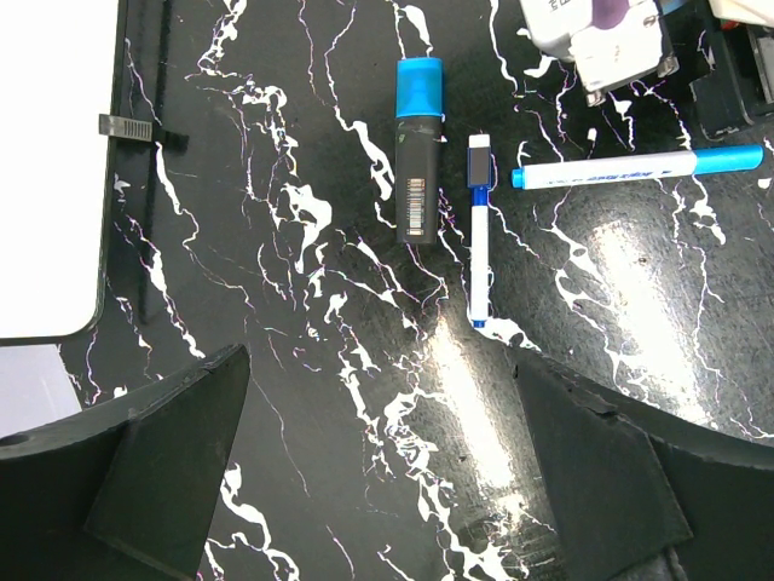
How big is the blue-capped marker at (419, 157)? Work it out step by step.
True size ~ 10.4 cm
Edges: (419, 58), (419, 242)
Apparent size = 242 - 58 = 184 px
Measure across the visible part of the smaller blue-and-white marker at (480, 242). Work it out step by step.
True size ~ 11.1 cm
Edges: (480, 134), (480, 327)
Apparent size = 327 - 134 = 193 px
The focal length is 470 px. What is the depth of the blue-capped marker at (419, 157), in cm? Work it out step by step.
Distance = focal length * true size / apparent size = 470 * 10.4 / 184 = 26.6 cm
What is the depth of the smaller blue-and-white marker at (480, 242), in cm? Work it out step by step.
Distance = focal length * true size / apparent size = 470 * 11.1 / 193 = 27.0 cm
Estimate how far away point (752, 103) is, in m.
0.147
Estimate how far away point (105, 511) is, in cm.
7.5
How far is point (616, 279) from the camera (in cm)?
26.6
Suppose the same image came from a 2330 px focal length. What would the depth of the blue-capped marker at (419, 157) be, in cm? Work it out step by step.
Distance = focal length * true size / apparent size = 2330 * 10.4 / 184 = 131.7 cm
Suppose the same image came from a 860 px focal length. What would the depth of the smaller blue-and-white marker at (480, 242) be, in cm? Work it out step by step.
Distance = focal length * true size / apparent size = 860 * 11.1 / 193 = 49.5 cm
